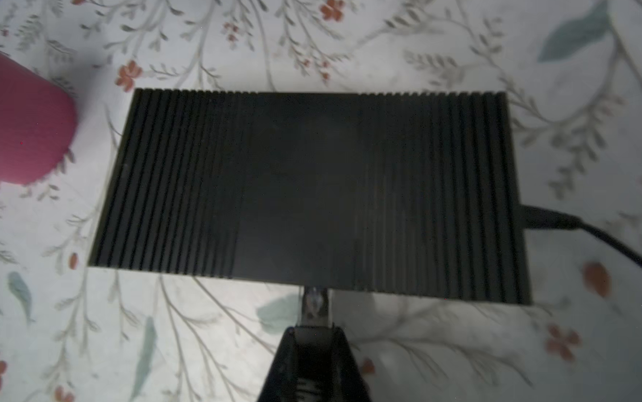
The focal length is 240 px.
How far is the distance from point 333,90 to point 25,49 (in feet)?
0.725

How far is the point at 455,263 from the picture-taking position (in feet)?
0.247

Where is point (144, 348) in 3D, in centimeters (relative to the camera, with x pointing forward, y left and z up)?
(11.2, 8.3, -6.5)

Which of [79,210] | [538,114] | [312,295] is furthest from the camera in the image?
[79,210]

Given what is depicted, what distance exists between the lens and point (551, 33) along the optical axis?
11.6cm

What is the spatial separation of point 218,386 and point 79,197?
123mm

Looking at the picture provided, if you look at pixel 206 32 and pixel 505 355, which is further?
pixel 206 32

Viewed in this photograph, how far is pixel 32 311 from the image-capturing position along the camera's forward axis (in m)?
0.124

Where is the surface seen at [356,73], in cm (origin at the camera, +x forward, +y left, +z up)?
(12.5, -1.8, 6.1)

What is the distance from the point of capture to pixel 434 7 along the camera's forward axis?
0.415 ft

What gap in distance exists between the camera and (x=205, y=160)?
3.65 inches

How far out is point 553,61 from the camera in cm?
11.3

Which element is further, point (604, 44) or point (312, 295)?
point (604, 44)

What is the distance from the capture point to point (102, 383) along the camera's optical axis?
0.367ft

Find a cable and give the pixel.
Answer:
(551, 218)

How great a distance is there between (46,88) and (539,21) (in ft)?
0.848

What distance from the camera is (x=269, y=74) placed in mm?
132

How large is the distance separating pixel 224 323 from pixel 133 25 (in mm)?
180
